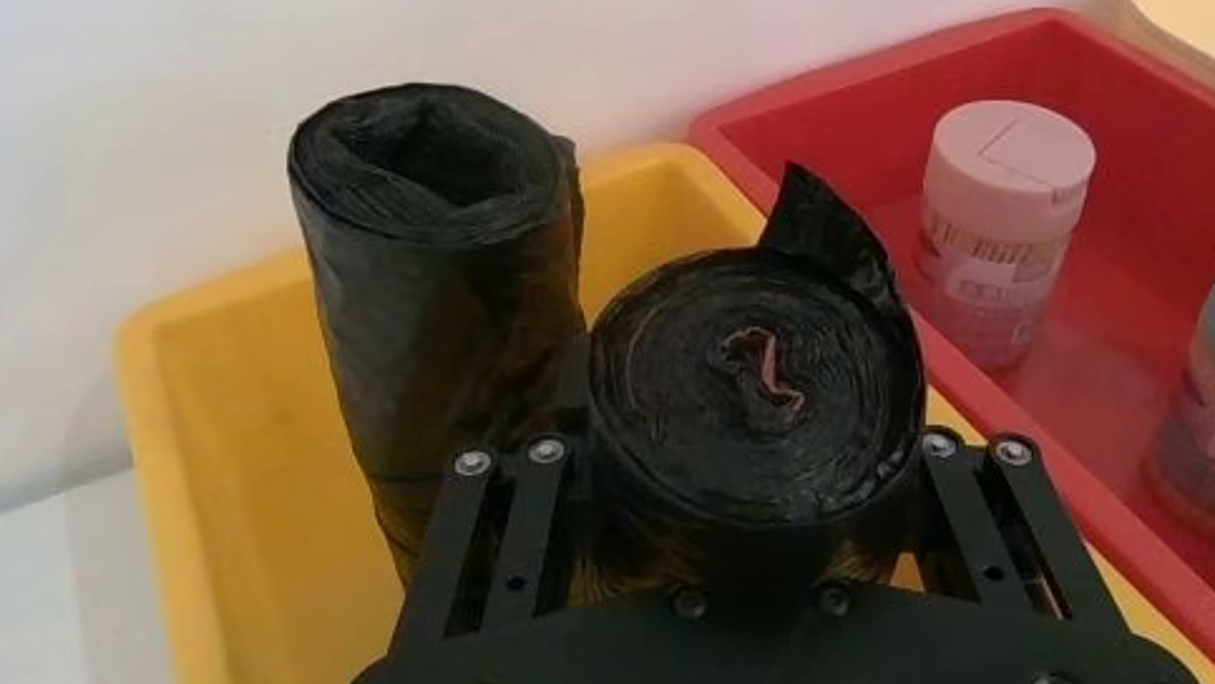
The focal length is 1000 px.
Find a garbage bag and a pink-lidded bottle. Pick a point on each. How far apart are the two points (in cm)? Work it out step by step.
Garbage bag: at (438, 202), depth ≈ 15.7 cm
Pink-lidded bottle: at (1007, 159), depth ≈ 29.8 cm
Gap across the image ≈ 13.4 cm
Depth gap = 29.8 − 15.7 = 14.1 cm
Total distance = √(gap across the image² + depth gap²) = √(13.4² + 14.1²) = 19.5 cm
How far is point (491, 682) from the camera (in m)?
0.105
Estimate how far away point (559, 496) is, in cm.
14.2
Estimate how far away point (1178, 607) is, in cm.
19.9
